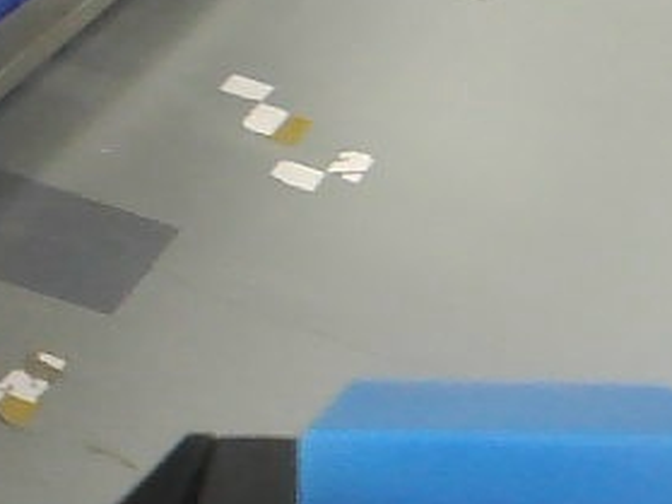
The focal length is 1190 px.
nearer of the surface at [612, 440] and the surface at [239, 370]: The surface at [612, 440]
nearer of the surface at [620, 312] and the surface at [254, 133]: The surface at [620, 312]
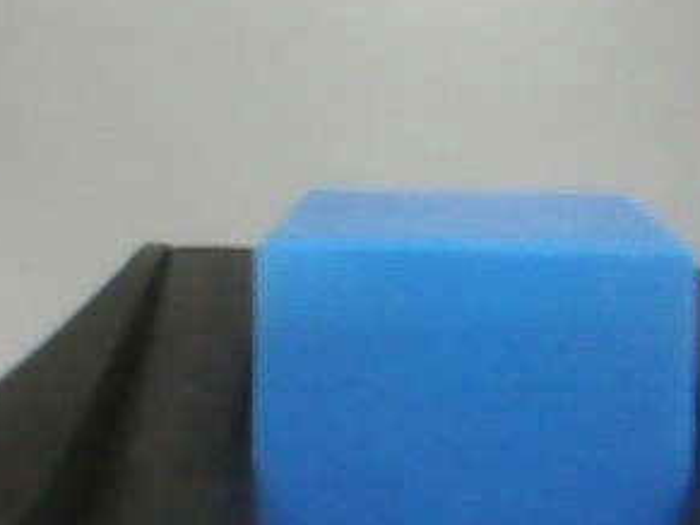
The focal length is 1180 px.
nearer of the blue block at [477, 456] and the surface at [8, 521]: The surface at [8, 521]
nearer of the surface at [691, 323] and the surface at [217, 85]: The surface at [691, 323]
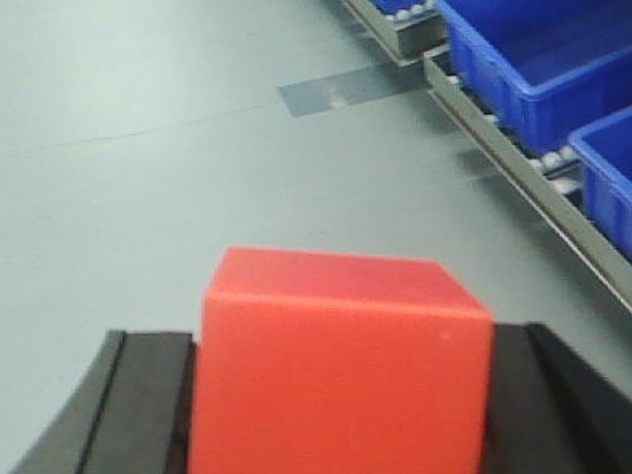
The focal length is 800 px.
nearer of the red block at [340, 403] and the surface at [278, 102]: The red block at [340, 403]
nearer of the surface at [624, 281] and the surface at [415, 237]: The surface at [624, 281]
